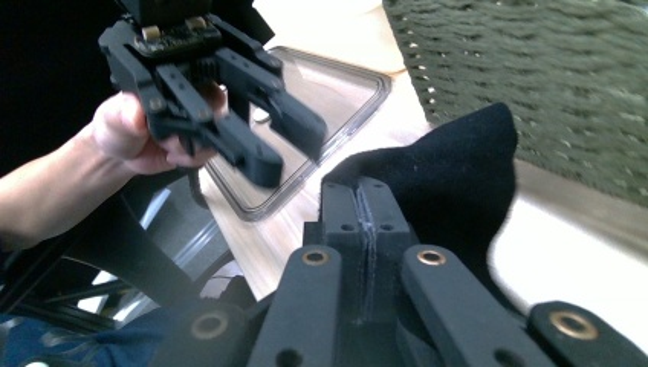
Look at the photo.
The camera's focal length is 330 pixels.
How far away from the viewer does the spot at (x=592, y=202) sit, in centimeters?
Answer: 17.8 cm
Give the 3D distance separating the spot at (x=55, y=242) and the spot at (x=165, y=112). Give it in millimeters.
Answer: 370 mm
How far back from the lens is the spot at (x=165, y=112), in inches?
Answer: 6.7 in
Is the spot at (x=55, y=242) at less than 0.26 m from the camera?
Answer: no
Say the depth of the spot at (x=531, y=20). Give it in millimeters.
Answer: 139 mm
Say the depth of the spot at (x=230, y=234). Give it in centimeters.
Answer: 31.7 cm
